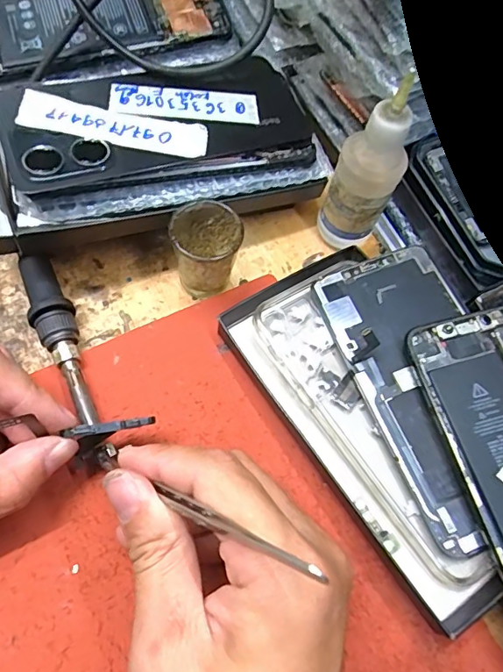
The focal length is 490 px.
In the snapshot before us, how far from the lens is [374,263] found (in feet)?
0.920

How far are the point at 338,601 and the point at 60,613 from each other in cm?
12.9

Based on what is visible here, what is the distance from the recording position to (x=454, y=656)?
219mm

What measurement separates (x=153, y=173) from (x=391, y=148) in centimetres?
11.9

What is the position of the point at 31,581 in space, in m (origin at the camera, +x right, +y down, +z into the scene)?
(-0.096, 0.107, 0.213)

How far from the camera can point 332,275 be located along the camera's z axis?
27.5cm

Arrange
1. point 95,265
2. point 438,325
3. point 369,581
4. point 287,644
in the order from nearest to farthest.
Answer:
point 287,644 → point 369,581 → point 438,325 → point 95,265

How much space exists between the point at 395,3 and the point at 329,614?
0.254m

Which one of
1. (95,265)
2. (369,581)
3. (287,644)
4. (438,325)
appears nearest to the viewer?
(287,644)

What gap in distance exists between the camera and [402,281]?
27.5 centimetres

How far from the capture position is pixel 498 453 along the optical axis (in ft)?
0.737

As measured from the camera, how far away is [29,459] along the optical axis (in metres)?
0.198

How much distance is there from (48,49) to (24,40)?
0.83 inches

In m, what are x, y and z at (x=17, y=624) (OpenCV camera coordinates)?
(-0.099, 0.122, 0.206)

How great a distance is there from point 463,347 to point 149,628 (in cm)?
19.2

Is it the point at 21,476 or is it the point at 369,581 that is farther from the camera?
the point at 369,581

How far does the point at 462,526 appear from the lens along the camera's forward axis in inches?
8.69

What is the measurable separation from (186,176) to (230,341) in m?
0.091

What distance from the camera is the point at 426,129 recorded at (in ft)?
0.934

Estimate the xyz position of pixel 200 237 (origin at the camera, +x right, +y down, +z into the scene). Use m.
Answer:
(-0.028, -0.054, 0.269)

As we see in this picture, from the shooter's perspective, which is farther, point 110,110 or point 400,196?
point 400,196

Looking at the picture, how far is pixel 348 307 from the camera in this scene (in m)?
0.268
